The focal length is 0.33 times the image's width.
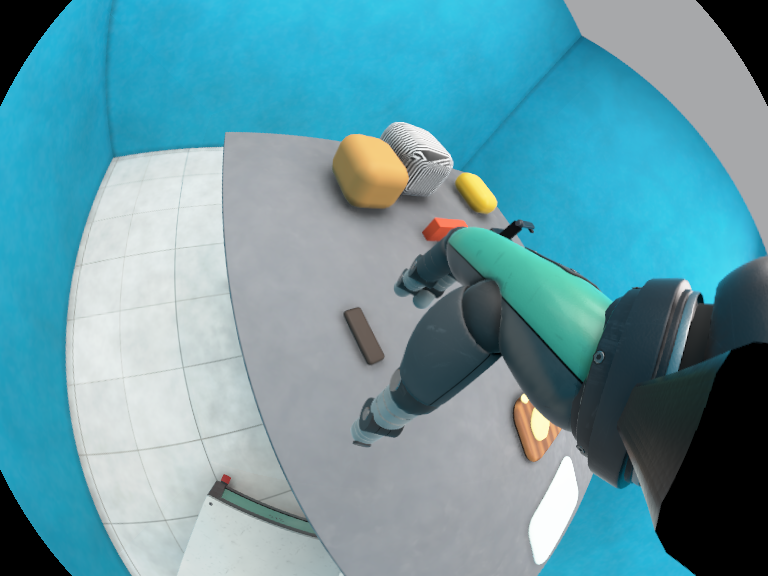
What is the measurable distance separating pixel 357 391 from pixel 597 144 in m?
2.77

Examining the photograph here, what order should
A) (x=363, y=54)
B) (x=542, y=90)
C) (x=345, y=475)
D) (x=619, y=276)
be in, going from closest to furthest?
1. (x=345, y=475)
2. (x=363, y=54)
3. (x=619, y=276)
4. (x=542, y=90)

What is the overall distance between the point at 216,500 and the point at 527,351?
839 millimetres

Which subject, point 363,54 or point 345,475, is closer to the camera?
point 345,475

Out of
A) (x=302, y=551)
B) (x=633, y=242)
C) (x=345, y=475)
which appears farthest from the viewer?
(x=633, y=242)

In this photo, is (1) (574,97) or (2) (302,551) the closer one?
(2) (302,551)

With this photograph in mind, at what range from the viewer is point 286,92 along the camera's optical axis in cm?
130.8

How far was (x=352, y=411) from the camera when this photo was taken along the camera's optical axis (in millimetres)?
347

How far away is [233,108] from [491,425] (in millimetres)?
2099

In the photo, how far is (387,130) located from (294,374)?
64.0cm

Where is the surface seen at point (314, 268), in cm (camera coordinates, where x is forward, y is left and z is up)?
(44.2, 12.3, 3.5)

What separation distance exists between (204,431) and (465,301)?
1.09m

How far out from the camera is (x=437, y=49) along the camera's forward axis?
1321 millimetres

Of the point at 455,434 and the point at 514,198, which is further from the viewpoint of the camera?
the point at 514,198

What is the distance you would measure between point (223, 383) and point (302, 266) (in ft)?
2.55

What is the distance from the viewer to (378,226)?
583 millimetres

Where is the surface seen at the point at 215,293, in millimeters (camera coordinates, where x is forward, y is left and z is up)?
(1001, 774, -25)

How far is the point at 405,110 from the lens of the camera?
6.011 feet

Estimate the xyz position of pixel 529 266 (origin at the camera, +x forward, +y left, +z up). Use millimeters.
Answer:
(83, -53, 8)

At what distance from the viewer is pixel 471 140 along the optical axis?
2.43 m

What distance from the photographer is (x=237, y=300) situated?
0.34 meters

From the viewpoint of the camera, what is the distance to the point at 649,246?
133.4cm

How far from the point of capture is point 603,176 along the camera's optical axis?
1.57 metres
